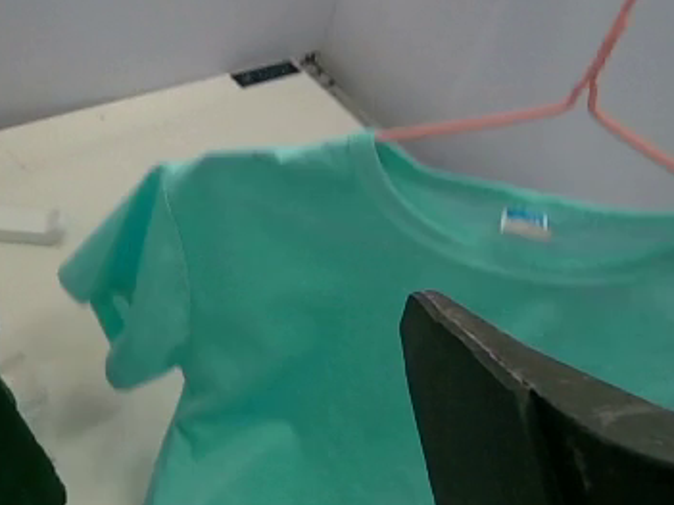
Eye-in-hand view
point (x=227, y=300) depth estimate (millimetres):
495
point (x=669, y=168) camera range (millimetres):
831
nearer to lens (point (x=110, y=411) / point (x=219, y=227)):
point (x=219, y=227)
